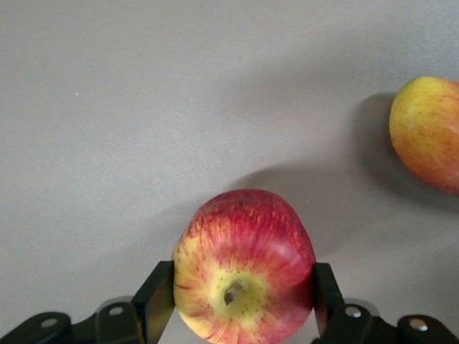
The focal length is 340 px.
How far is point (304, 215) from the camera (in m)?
0.230
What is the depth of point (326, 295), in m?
0.128
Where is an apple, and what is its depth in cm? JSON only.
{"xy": [243, 256], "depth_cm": 14.2}
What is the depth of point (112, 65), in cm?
22.3
